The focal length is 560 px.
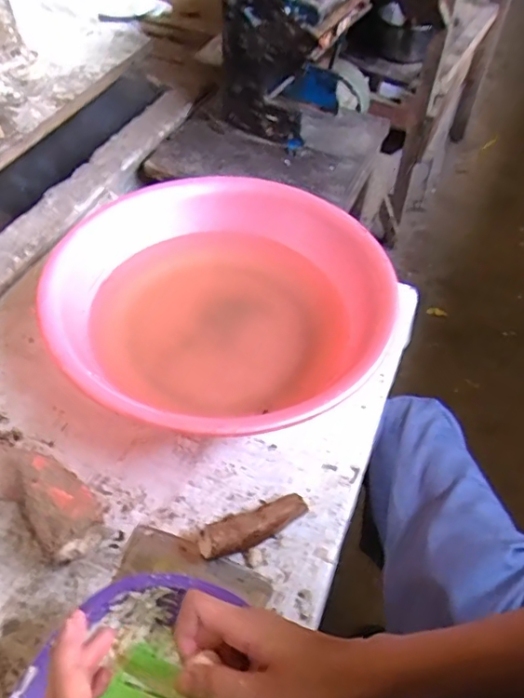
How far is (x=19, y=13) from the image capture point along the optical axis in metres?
1.542

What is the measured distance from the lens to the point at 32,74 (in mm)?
1152

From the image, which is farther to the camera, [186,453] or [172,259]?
[172,259]

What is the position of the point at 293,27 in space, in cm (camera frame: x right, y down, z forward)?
(4.7, -48.0, 83.2)

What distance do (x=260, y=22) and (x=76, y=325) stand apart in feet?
1.823

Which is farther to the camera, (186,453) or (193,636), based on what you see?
(186,453)

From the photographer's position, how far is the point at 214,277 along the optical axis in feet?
2.534

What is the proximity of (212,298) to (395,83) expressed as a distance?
96.4 centimetres

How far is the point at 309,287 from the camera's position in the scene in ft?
2.486

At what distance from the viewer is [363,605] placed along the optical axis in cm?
104.8

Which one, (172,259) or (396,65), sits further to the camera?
(396,65)

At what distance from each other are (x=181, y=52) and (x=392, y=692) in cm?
167.0

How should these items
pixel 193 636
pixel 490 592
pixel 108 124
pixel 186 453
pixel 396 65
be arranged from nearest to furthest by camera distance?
pixel 193 636
pixel 490 592
pixel 186 453
pixel 108 124
pixel 396 65

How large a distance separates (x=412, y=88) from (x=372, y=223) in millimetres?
405

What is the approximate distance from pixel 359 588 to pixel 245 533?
1.968 feet

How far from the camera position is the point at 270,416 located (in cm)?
54.8

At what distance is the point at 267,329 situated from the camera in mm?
734

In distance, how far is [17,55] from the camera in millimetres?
1123

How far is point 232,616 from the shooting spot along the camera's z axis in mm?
371

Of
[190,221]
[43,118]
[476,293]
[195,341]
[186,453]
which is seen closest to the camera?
[186,453]

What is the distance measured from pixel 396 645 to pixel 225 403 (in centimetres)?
36.5

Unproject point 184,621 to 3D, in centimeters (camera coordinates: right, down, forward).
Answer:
(-5.2, 18.3, 37.2)

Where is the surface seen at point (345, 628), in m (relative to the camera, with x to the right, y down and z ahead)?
(0.160, 0.533, 1.057)
